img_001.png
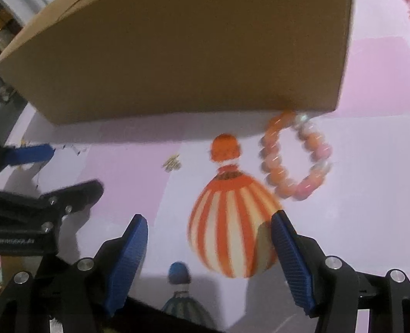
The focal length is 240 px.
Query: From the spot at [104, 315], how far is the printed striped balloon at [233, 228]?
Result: 9 centimeters
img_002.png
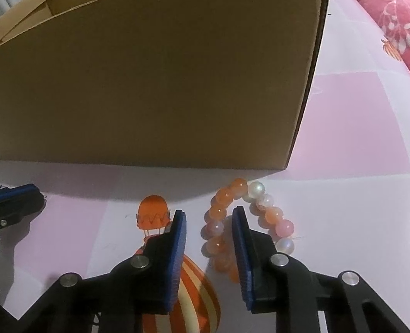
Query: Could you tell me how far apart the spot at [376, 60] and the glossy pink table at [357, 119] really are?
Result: 8 centimeters
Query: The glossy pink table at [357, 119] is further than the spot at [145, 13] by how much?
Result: 8 centimeters
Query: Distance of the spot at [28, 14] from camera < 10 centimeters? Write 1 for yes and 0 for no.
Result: 0
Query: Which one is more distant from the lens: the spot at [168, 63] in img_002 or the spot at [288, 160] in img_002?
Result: the spot at [288, 160] in img_002
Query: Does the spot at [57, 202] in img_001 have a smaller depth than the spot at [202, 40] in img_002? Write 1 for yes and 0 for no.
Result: 0
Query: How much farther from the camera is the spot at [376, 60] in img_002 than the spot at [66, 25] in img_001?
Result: 5 centimeters
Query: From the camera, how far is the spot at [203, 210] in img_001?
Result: 15 centimeters
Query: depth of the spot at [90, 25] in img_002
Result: 6 centimeters
